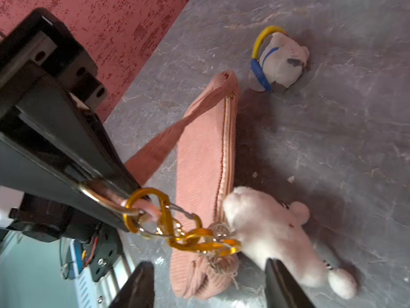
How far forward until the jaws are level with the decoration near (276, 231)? Around 80 millimetres to go.
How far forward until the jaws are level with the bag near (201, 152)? Around 240 millimetres to go.
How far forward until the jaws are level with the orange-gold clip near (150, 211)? Around 38 millimetres to go.
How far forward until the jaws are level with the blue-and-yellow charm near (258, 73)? Around 285 millimetres to go.
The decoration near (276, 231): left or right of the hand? Should be right.
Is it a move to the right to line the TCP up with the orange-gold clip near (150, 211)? No
